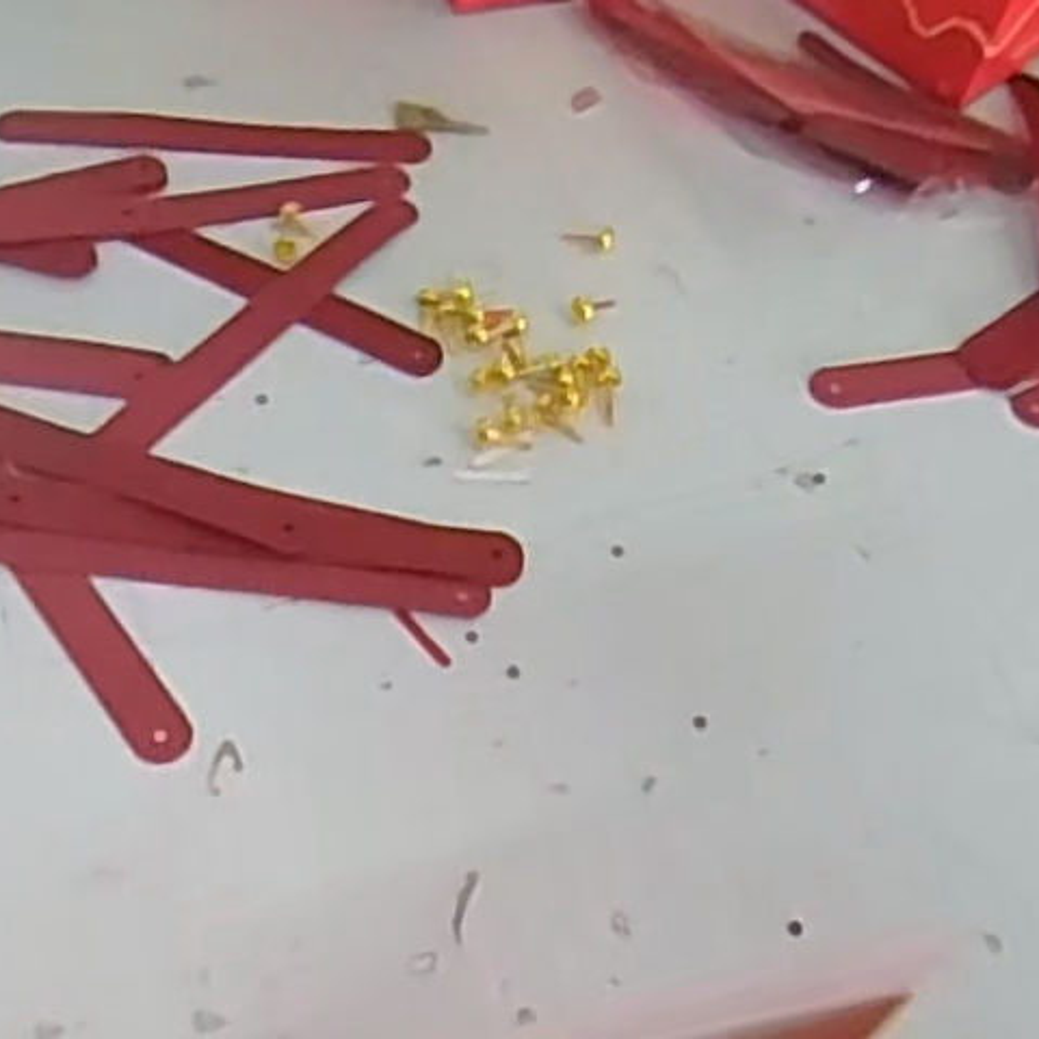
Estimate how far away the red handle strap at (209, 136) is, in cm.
42.7
